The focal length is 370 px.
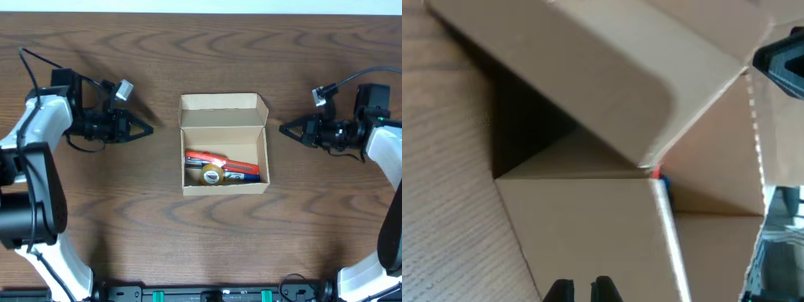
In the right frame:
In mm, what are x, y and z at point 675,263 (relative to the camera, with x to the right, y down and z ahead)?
(32, 51, 166)

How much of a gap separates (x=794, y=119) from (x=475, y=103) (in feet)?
2.934

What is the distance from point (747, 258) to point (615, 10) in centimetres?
21.3

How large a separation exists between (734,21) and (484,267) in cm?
25.1

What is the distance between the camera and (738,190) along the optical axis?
34.0cm

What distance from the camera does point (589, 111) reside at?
0.517 feet

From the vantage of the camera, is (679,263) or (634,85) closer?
(634,85)

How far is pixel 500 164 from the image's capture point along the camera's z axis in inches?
8.42

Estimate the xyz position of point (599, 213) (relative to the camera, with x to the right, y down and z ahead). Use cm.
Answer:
(-0.2, 3.0, 17.6)

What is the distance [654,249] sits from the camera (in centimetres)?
16.8

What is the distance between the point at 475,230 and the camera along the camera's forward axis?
7.72 inches

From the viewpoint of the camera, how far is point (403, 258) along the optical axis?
0.532ft

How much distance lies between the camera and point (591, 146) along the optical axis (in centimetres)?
20.0

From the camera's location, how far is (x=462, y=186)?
7.55 inches

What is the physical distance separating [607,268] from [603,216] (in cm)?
3.2

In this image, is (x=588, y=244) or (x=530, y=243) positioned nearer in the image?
(x=588, y=244)

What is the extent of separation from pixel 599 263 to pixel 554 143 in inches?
3.33

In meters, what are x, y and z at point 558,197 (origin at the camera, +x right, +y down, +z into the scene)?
(-0.023, 0.024, 0.186)

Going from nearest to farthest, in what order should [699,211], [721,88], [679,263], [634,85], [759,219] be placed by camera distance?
[634,85] < [679,263] < [721,88] < [759,219] < [699,211]

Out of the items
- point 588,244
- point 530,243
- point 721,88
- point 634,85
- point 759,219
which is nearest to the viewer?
point 634,85

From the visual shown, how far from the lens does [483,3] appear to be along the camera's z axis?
0.539ft

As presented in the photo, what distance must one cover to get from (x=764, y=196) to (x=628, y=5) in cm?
20.1

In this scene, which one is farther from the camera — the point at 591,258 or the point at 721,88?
the point at 721,88
